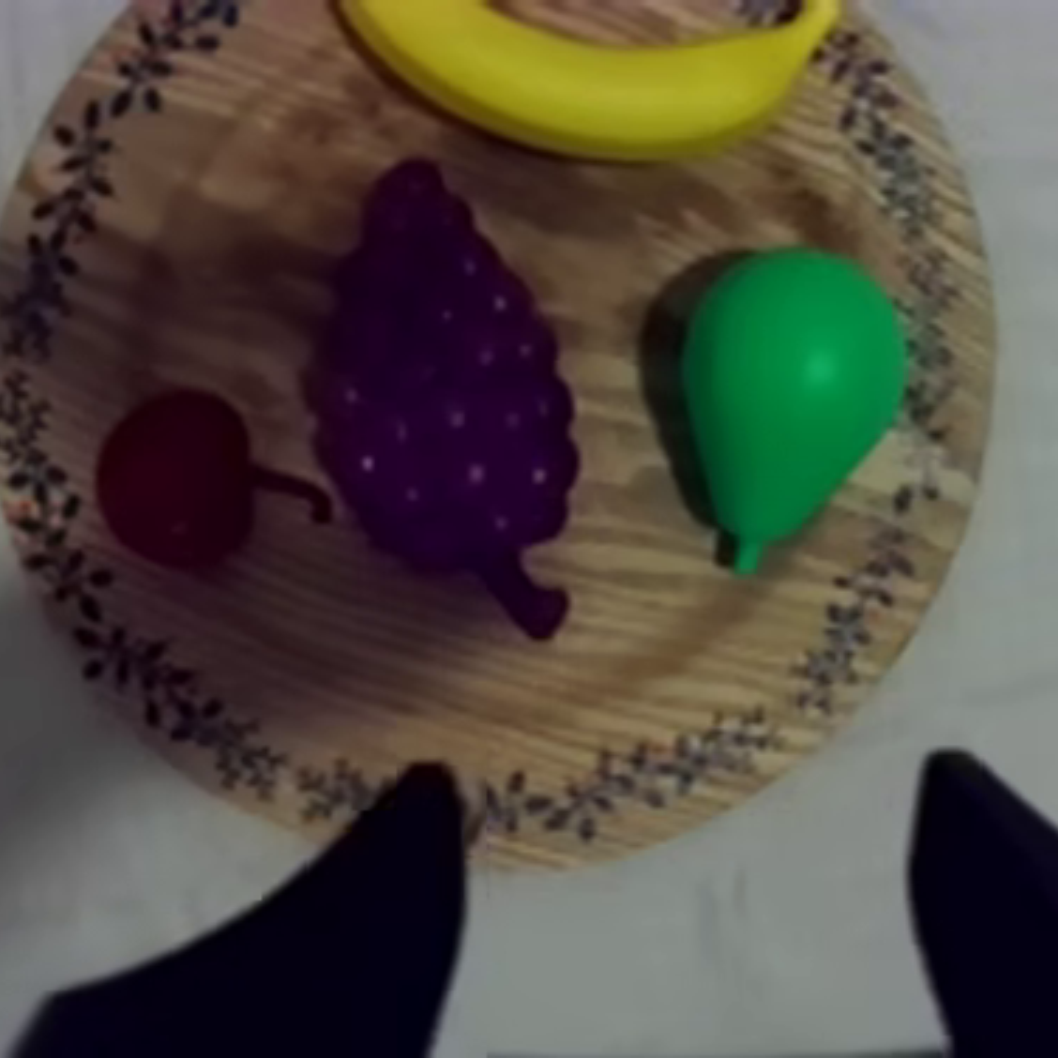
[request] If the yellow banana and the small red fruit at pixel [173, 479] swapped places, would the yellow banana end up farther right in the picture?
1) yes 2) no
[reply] 2
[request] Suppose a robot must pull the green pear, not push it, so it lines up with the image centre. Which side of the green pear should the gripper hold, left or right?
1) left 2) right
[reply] 1
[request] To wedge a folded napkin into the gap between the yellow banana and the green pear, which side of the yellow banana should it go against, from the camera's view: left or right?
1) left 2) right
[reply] 2
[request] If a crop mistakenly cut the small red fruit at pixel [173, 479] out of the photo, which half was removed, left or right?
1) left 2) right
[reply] 1
